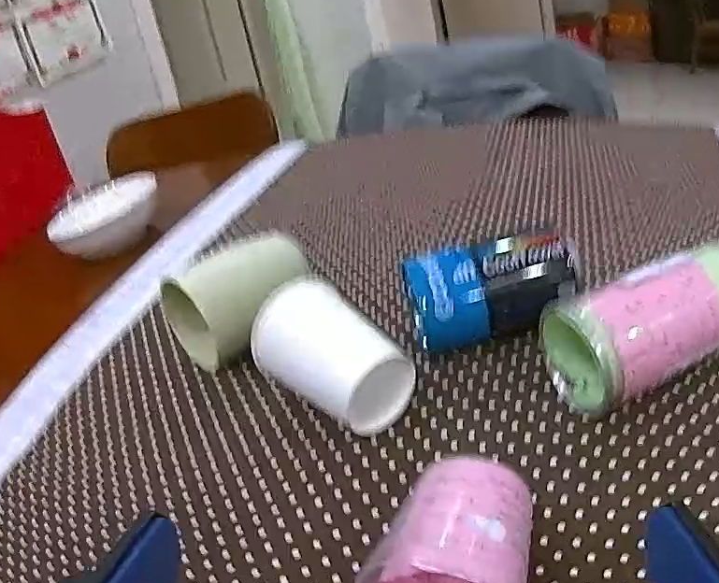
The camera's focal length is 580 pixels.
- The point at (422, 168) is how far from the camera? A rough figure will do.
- The depth is 69 centimetres.
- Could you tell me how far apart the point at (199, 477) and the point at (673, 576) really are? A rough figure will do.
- 30 centimetres
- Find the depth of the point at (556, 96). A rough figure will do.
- Around 92 centimetres.
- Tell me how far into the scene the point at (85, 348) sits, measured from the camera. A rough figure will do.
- Roughly 51 centimetres from the viewpoint.
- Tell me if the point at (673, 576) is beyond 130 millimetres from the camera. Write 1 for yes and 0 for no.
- 0
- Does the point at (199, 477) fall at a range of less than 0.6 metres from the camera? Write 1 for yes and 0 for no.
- 1
